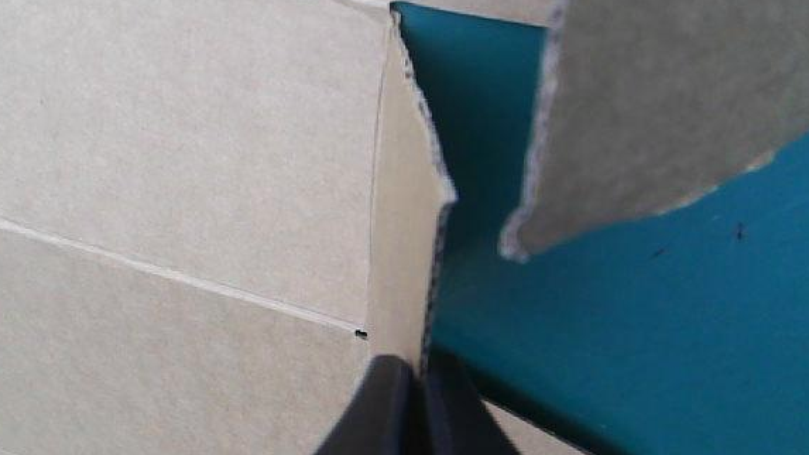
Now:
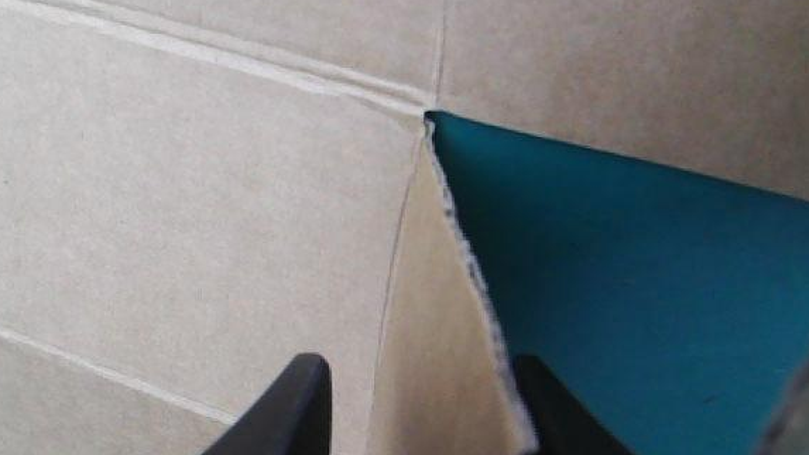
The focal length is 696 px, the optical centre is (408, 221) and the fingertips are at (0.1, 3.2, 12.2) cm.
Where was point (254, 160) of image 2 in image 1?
[249, 61]
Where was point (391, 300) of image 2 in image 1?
[377, 176]
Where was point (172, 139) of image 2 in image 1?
[178, 49]
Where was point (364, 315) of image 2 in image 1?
[356, 193]
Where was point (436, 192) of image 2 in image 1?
[400, 63]
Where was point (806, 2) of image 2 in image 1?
out of view
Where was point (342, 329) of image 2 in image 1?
[338, 207]
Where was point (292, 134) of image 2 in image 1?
[279, 35]
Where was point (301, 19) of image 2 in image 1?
out of view
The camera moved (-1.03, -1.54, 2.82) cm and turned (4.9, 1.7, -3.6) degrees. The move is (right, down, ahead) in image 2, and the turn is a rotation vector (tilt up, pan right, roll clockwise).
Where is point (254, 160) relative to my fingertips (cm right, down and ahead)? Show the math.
Match in image 1: (249, 61)
Lens distortion: small
Without the rotation = (249, 61) rotated by (-4.9, -1.7, 3.6) degrees = (238, 112)
Disparity in y = 112 - 160 = -48 px
Pixels from centre = 112 - 221 = -109 px
Depth = (focal length * move down - pixels from centre * move ahead) / disparity = (696 * (-1.54) - (-109) * 2.82) / (-48) = (-1071.84 - (-307.38)) / (-48) = -764.46 / (-48) = 15.9 cm
Right of the camera = (x - centre x) * depth / focal length = (254 - 408) * 15.9 / 696 = -3.5 cm
Down from the camera = (y - centre y) * depth / focal length = (160 - 221) * 15.9 / 696 = -1.4 cm
Offset = (right, down, depth) - fingertips = (-3.5, -1.4, 15.9) - (0.1, 3.2, 12.2) = (-3.6, -4.6, 3.7) cm
Would the fingertips close on that exact spot? no
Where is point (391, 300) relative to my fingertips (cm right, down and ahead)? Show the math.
Match in image 1: (377, 176)
Lens distortion: small
Without the rotation = (377, 176) rotated by (-4.9, -1.7, 3.6) degrees = (357, 233)
Disparity in y = 233 - 300 = -67 px
Pixels from centre = 233 - 221 = 12 px
Depth = (focal length * move down - pixels from centre * move ahead) / disparity = (696 * (-1.54) - 12 * 2.82) / (-67) = (-1071.84 - 33.84) / (-67) = -1105.68 / (-67) = 16.5 cm
Right of the camera = (x - centre x) * depth / focal length = (391 - 408) * 16.5 / 696 = -0.4 cm
Down from the camera = (y - centre y) * depth / focal length = (300 - 221) * 16.5 / 696 = 1.9 cm
Offset = (right, down, depth) - fingertips = (-0.4, 1.9, 16.5) - (0.1, 3.2, 12.2) = (-0.5, -1.3, 4.3) cm
Would the fingertips close on that exact spot? no
